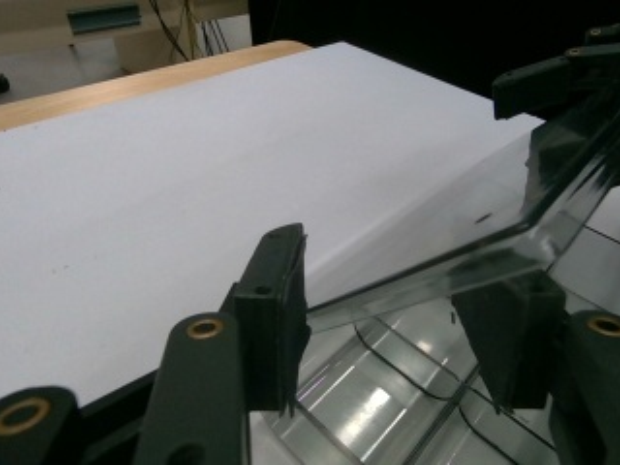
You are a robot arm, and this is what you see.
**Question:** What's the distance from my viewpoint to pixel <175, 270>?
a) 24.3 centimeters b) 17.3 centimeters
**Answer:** a

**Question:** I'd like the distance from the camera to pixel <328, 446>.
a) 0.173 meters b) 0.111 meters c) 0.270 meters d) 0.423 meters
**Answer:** a

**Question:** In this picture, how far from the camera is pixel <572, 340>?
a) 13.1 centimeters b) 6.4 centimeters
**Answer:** b

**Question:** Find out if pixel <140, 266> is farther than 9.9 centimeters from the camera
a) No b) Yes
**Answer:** b

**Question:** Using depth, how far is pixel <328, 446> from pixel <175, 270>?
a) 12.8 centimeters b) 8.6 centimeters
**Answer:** a

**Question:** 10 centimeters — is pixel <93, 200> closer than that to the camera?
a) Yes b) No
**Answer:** b

